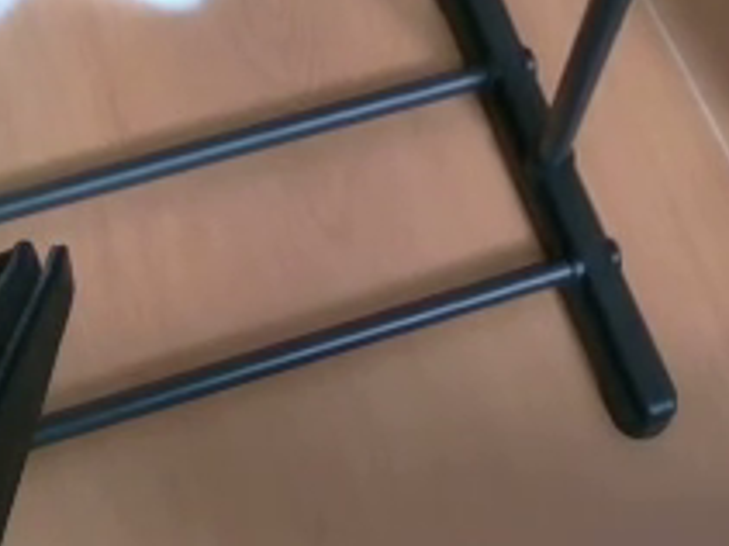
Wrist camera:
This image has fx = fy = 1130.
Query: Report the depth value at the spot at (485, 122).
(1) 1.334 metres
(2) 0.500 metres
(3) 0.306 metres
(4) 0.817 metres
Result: 4
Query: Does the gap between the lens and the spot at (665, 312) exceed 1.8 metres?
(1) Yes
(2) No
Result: 2
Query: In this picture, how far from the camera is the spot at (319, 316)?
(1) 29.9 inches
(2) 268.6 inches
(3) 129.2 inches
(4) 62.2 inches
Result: 1
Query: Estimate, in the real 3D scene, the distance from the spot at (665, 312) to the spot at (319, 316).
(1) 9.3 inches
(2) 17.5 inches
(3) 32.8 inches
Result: 1
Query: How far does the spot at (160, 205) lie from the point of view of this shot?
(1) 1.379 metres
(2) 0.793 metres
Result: 2
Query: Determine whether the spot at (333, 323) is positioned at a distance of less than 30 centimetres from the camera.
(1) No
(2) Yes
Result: 1
